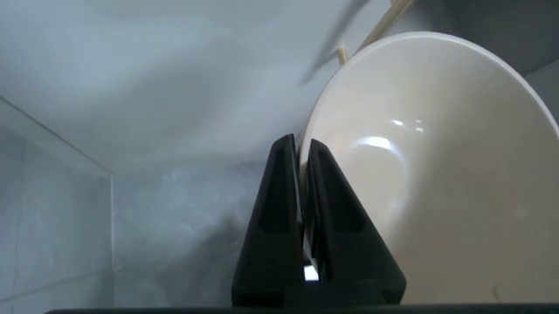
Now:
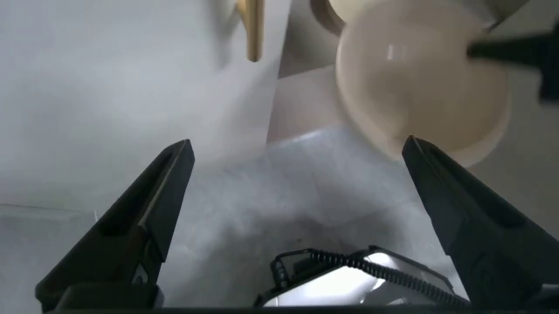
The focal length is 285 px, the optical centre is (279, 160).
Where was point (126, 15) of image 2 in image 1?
[284, 49]
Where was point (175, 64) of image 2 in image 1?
[281, 80]
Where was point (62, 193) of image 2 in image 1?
[122, 153]
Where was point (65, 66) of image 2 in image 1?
[227, 67]
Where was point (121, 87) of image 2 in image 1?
[241, 86]
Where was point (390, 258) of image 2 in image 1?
hidden
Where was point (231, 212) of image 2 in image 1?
[235, 204]
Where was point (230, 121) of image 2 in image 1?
[277, 125]
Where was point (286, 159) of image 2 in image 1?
hidden
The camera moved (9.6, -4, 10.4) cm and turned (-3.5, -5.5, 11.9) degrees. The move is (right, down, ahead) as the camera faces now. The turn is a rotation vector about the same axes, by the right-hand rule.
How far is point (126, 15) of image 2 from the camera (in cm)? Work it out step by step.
Same point in image 1: (284, 49)
Lens distortion: small
With the camera's turn undone = (284, 49) rotated by (3.5, 5.5, -11.9) degrees = (286, 27)
Disparity in x = 286 - 126 = 160 px
Pixels from centre = 286 - 279 = 7 px
Depth = (focal length * move right - pixels from centre * move ahead) / disparity = (285 * 9.6 - 7 * 10.4) / 160 = (2736 - 72.8) / 160 = 2663.2 / 160 = 16.6 cm
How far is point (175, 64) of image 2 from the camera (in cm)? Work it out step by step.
Same point in image 1: (281, 80)
Lens distortion: small
With the camera's turn undone = (281, 80) rotated by (3.5, 5.5, -11.9) degrees = (290, 59)
Disparity in x = 290 - 175 = 115 px
Pixels from centre = 290 - 279 = 11 px
Depth = (focal length * move right - pixels from centre * move ahead) / disparity = (285 * 9.6 - 11 * 10.4) / 115 = (2736 - 114.4) / 115 = 2621.6 / 115 = 22.8 cm
